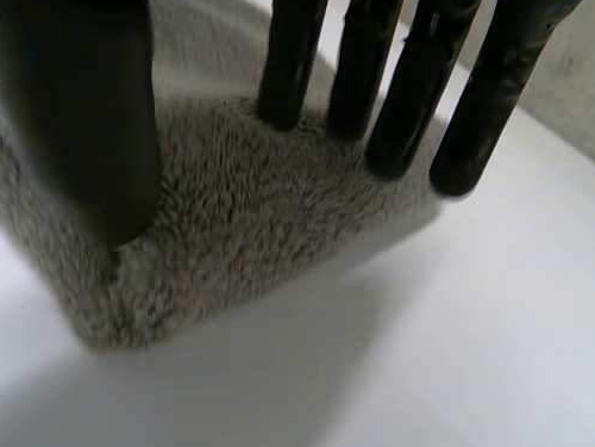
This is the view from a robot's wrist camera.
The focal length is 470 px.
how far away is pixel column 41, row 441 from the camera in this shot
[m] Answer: That's 0.144 meters.
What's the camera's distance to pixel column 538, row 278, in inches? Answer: 10.9 inches.
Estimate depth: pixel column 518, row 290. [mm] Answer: Somewhere near 261 millimeters.
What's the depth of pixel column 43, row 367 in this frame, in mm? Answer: It's roughly 158 millimeters from the lens.
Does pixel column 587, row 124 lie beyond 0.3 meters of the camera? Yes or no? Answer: Yes.
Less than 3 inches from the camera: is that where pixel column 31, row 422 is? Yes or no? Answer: No.
